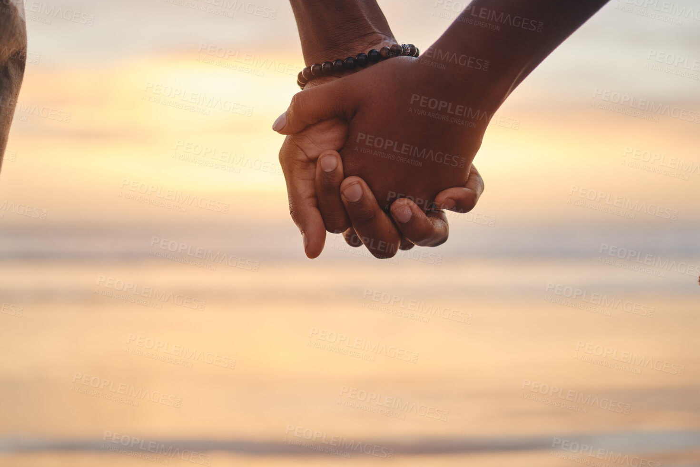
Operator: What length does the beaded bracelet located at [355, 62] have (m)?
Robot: 0.073 m
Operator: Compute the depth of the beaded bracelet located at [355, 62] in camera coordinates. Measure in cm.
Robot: 52.0 cm
